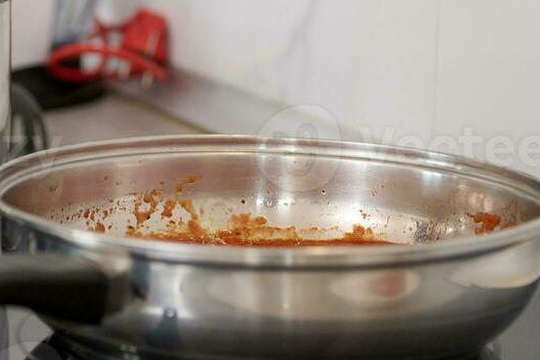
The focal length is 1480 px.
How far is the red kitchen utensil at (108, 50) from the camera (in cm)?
125.8
